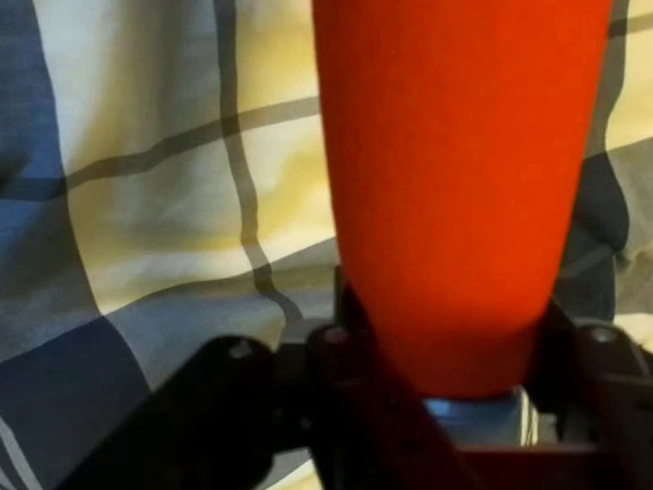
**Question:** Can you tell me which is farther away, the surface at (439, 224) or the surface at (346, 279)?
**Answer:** the surface at (346, 279)

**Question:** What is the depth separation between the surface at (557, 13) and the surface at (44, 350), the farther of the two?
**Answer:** 6.7 in

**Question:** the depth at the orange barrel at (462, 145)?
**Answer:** 4.4 in

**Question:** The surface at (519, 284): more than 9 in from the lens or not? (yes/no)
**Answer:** no

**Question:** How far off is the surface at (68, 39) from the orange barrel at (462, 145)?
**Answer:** 6.9 in

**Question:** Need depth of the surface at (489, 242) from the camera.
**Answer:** 4.8 in

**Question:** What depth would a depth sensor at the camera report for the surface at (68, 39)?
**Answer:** 9.0 in

